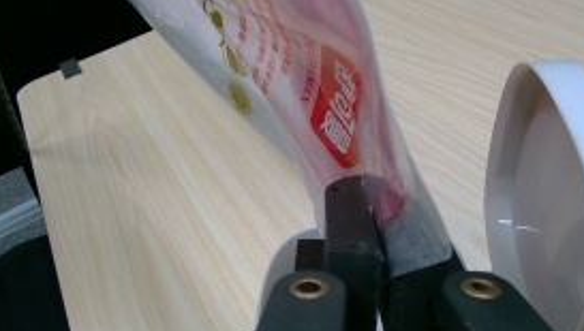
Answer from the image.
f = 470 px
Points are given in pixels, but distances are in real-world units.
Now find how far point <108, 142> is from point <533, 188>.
The straight-line distance between point <533, 188> and point <108, 142> is 40.5 centimetres.

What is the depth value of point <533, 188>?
The distance between the lens and point <533, 188> is 13.3 centimetres.

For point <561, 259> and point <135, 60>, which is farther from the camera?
Checking point <561, 259> against point <135, 60>, the farther from the camera turns out to be point <135, 60>.

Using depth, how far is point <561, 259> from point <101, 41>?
The estimated distance from point <101, 41> to point <561, 259> is 118.6 centimetres.

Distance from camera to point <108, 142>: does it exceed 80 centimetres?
nope

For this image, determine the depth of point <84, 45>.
Point <84, 45> appears at a camera distance of 112.8 centimetres.

